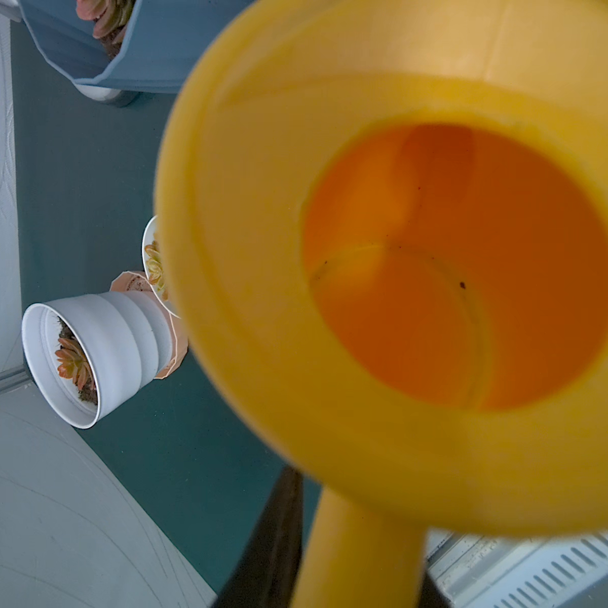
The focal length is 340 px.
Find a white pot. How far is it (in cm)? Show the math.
Pixel: (116, 321)
Opposite edges: (89, 294), (109, 412)
Size in the image = sqrt((109 - 89)^2 + (412 - 294)^2) = 120 px
Physical size: about 11.5 cm
Distance from the camera = focal length * physical size / size in the image = 340 * 11.5 / 120 = 32.6 cm
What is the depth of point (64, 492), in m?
0.621
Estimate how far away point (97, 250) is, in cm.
48.0
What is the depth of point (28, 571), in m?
0.526
